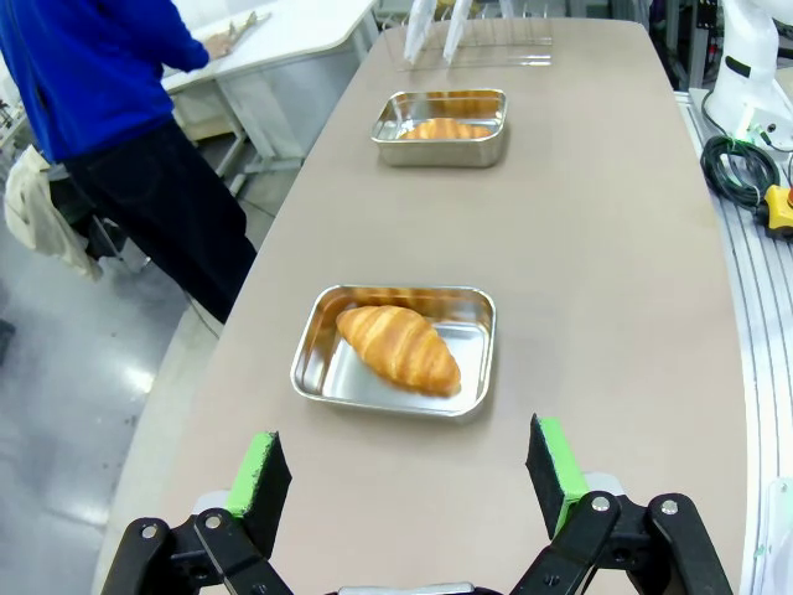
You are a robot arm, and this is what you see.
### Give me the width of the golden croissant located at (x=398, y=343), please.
68 millimetres.

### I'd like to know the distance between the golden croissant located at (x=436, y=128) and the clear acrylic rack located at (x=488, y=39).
375 millimetres.

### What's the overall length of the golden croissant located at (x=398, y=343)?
125 millimetres.

